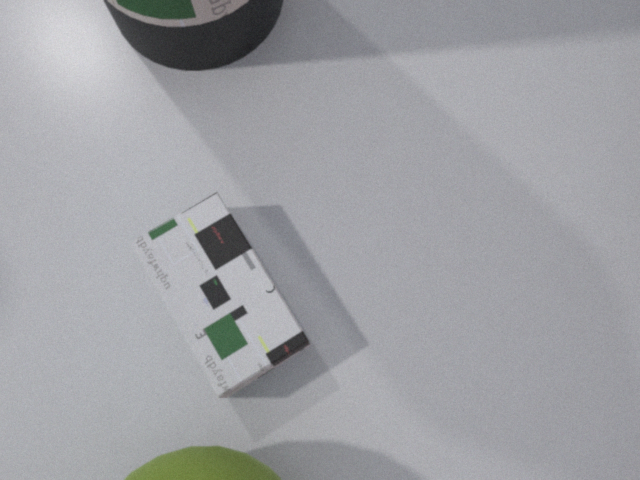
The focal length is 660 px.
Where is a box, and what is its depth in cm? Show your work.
Position in the image: (220, 295)
Endpoints: (175, 217), (265, 372)
Span in pixels = √((265 - 175)² + (372 - 217)²) = 179 px
Physical span ≈ 7.6 cm
Depth = focal length × physical span / span in pixels = 660 × 7.6 / 179 = 28.0 cm
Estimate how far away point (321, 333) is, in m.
0.293
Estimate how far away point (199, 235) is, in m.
0.278
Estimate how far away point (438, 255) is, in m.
0.302
